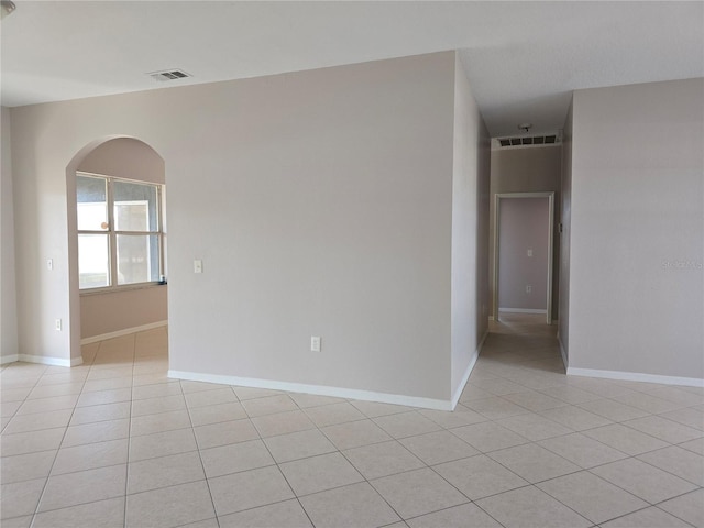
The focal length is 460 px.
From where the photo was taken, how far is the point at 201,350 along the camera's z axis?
13.5 ft

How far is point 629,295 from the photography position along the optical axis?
409cm

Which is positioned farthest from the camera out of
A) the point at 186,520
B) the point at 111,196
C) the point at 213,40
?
the point at 111,196

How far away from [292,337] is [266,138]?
1.67 metres

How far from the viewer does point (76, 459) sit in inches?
105

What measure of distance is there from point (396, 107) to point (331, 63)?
2.02 feet

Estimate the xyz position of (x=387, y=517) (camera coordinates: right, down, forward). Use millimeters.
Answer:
(163, 1157, 2088)

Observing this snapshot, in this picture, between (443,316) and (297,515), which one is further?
(443,316)

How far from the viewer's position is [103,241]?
19.2 feet

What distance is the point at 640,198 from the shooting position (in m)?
4.02

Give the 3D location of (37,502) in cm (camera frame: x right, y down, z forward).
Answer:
(-153, 116, 223)

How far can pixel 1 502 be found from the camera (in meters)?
2.22

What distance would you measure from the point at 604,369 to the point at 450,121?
2.70 metres

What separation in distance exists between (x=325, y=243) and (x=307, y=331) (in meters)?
0.73

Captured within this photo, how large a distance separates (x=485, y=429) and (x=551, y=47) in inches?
105

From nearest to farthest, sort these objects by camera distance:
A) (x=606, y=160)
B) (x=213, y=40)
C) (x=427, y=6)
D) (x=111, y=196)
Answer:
(x=427, y=6) < (x=213, y=40) < (x=606, y=160) < (x=111, y=196)

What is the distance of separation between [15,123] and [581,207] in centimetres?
567

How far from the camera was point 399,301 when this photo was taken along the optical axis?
346 cm

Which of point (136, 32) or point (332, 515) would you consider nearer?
point (332, 515)

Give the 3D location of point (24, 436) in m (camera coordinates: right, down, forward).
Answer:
(-2.12, 1.12, 2.97)

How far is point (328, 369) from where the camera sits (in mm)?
3688

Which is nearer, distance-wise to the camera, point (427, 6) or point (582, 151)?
point (427, 6)

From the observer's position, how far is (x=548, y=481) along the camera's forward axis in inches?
94.1
